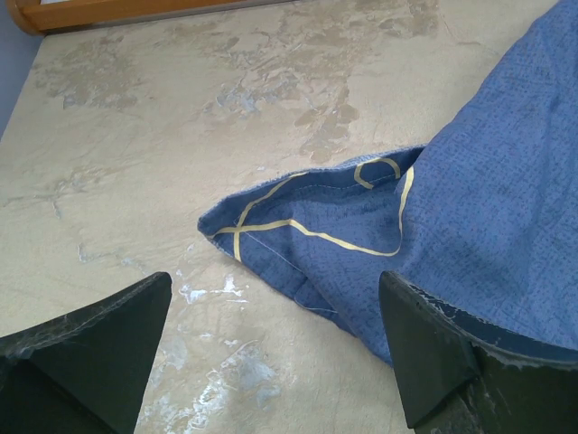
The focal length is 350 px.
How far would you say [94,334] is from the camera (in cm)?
9.0

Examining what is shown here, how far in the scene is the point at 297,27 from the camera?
0.32 meters

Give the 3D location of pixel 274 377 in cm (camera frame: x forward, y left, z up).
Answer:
(19.5, 1.1, -8.8)

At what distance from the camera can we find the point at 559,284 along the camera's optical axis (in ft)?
0.62

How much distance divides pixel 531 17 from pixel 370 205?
0.23 metres

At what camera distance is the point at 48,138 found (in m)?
0.30

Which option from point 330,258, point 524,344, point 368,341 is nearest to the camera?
point 524,344

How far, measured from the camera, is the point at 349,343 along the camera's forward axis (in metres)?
0.20

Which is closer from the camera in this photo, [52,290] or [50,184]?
[52,290]

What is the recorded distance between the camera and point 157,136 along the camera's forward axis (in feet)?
0.94

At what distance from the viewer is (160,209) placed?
25.4 cm

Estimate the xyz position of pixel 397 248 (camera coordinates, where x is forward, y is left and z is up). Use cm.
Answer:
(18.9, -5.6, -1.5)

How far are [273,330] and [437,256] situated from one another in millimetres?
102

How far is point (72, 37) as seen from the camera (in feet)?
1.18

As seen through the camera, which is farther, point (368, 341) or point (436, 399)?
point (368, 341)

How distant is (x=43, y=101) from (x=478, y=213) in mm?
372

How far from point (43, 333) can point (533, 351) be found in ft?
0.35

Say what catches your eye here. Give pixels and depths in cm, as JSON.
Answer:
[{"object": "pillowcase", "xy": [316, 235], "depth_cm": 20.3}]
